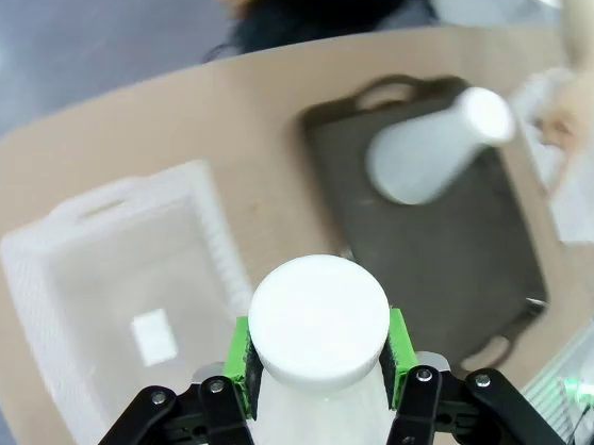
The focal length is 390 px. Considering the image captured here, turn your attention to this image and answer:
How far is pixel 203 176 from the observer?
16.75 inches

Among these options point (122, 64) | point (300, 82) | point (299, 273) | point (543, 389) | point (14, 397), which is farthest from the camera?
point (122, 64)

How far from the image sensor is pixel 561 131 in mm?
352

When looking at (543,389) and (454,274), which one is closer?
(454,274)

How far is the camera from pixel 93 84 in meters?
1.246

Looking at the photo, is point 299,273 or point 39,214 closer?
point 299,273

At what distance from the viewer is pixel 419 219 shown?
48.6 centimetres

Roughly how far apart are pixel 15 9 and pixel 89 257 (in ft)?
5.465

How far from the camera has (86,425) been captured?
1.026 ft

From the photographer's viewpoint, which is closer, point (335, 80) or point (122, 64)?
point (335, 80)

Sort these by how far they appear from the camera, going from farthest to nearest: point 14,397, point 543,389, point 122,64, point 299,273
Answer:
point 122,64 > point 543,389 > point 14,397 > point 299,273

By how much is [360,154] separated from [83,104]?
35.3 cm

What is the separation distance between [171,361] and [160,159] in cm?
22.4

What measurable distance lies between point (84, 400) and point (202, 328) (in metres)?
0.159

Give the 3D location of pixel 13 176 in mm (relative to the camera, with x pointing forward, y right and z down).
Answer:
(367, -336, -56)

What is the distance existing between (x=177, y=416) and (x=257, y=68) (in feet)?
1.475

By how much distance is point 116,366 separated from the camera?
0.362 meters

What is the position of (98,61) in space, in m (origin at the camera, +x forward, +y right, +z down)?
(1.263, -0.768, -0.624)

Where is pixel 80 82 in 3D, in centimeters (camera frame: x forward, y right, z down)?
(123.4, -82.1, -53.2)

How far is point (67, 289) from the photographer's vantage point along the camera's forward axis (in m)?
0.362

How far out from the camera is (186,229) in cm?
41.0

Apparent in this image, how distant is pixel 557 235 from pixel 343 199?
409mm

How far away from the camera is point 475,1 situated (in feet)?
4.606
